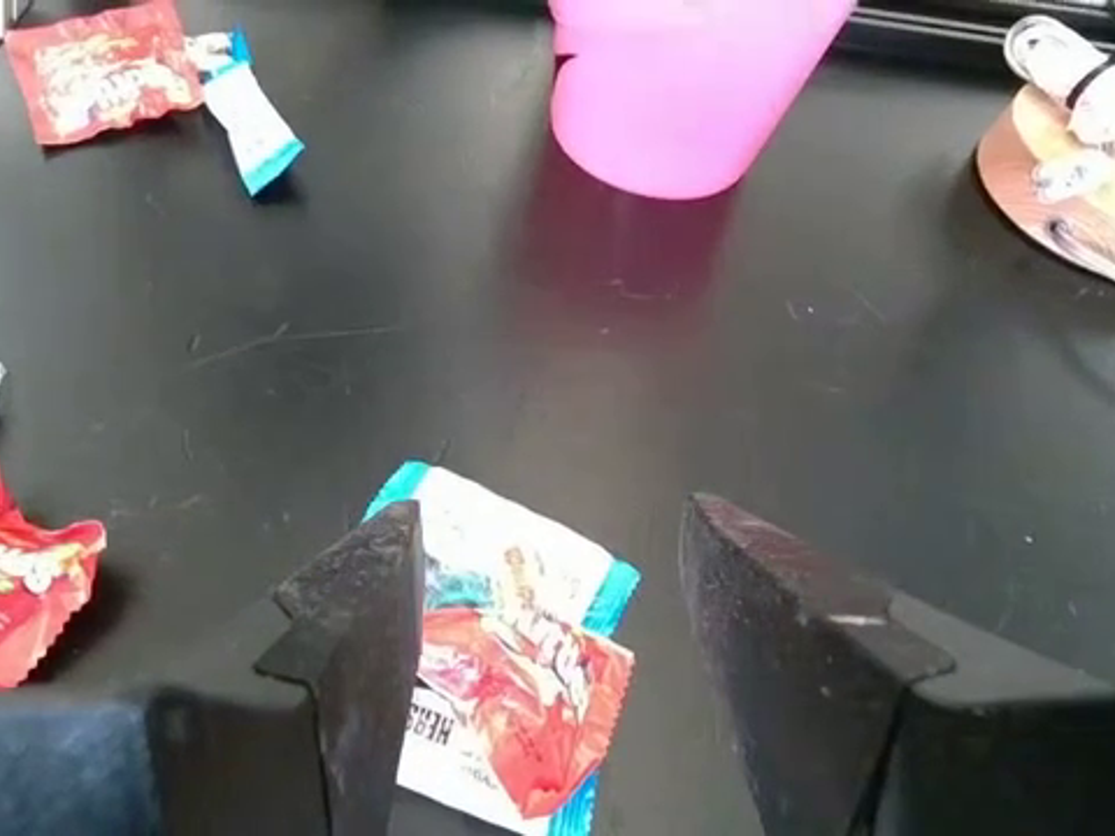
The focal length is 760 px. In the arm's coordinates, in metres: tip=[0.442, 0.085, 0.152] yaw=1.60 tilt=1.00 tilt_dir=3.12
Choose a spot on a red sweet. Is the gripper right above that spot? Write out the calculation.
Red sweet: at (533, 674)
Spot straight below the gripper: (471, 757)
Gap right in the picture: about 0.016 m
Gap up in the picture: about 0.018 m
Picture right, in the arm's axes = (cos(yaw), sin(yaw)) = (cos(1.60), sin(1.60)) = (-0.029, 1.000)
Picture up, in the arm's axes = (-sin(yaw), cos(yaw)) = (-1.000, -0.029)
Move = gap right * picture right + gap up * picture up = 0.016 * (-0.029, 1.000) + 0.018 * (-1.000, -0.029) = (-0.018, 0.015) m
Goal = tip + move = (0.442, 0.085) + (-0.018, 0.015) = (0.424, 0.100) m
Length of the move = sqrt((-0.018)^2 + 0.015^2) = 0.023 m
Lined up (within 0.02 m)? 0.023 >= 0.02, so no
